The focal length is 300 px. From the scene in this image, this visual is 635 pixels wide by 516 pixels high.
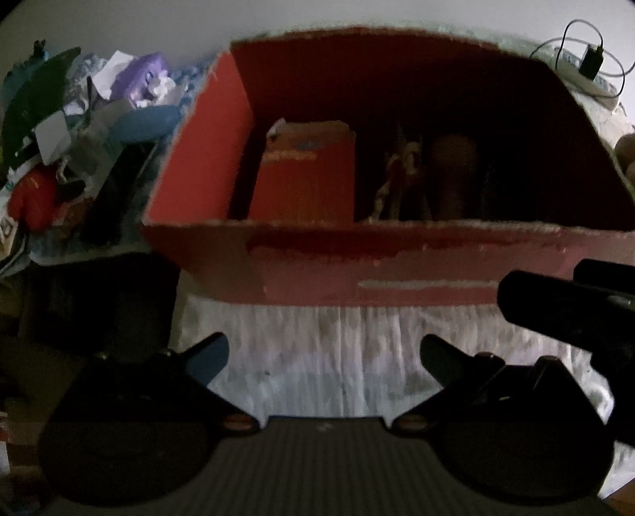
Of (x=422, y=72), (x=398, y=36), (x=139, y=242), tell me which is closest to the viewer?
(x=398, y=36)

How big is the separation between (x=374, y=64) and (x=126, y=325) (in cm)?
35.2

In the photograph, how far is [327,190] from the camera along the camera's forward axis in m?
0.219

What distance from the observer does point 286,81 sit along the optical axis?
23.1 cm

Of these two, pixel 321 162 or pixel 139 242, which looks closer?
pixel 321 162

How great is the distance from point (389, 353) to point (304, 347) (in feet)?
0.211

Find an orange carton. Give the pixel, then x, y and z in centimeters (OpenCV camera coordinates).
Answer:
(306, 175), at (-1.4, -6.9, 22.7)

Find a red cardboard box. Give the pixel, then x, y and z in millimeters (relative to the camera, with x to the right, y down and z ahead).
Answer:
[397, 262], at (34, 1, 134)

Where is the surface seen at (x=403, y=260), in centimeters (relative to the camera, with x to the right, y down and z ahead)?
(3.7, -0.1, 13.2)

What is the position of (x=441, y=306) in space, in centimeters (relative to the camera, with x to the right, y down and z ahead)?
(9.3, 3.6, 21.8)

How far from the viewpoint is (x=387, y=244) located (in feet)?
0.391

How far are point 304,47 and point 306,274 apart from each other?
0.190m

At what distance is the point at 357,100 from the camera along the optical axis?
0.817 feet

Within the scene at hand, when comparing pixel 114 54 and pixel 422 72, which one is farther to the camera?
pixel 114 54

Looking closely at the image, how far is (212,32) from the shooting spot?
43.9 centimetres

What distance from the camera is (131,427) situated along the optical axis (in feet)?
0.160

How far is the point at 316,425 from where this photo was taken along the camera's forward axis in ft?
0.190

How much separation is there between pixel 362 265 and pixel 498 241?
6.5 cm

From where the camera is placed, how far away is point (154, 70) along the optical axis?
38.8cm
